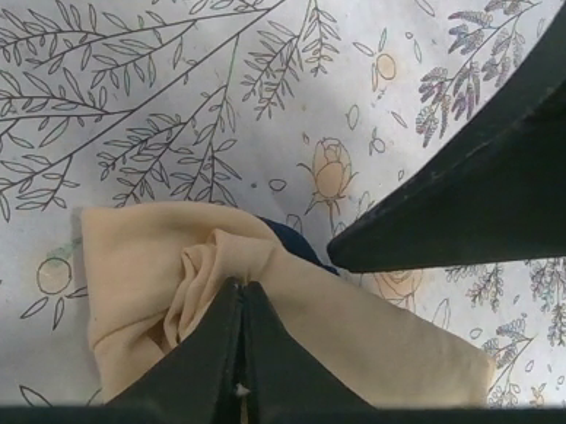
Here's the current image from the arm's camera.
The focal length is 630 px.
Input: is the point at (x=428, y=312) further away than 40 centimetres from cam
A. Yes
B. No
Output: B. No
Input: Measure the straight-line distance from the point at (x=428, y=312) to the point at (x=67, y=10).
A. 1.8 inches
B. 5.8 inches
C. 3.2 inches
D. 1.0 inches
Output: B. 5.8 inches
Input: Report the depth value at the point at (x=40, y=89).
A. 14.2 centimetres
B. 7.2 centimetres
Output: A. 14.2 centimetres
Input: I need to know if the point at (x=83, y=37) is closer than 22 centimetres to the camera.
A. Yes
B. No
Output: A. Yes
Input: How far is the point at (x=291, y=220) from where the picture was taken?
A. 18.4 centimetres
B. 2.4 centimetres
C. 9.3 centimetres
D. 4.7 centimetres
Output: A. 18.4 centimetres
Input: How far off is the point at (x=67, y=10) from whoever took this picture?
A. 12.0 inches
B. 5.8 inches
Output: B. 5.8 inches
